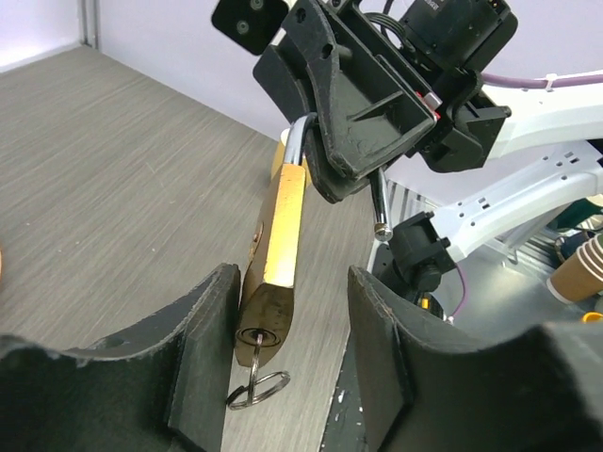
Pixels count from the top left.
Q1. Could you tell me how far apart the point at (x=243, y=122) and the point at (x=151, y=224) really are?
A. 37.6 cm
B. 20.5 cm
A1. A

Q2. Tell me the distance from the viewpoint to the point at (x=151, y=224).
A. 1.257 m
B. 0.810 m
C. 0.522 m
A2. C

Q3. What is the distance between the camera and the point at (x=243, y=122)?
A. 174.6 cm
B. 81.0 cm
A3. B

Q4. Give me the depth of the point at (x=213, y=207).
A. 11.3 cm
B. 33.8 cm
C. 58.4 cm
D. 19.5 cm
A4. C

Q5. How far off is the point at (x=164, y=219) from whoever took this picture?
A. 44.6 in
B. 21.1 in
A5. B

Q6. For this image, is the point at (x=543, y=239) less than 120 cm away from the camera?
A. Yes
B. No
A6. A

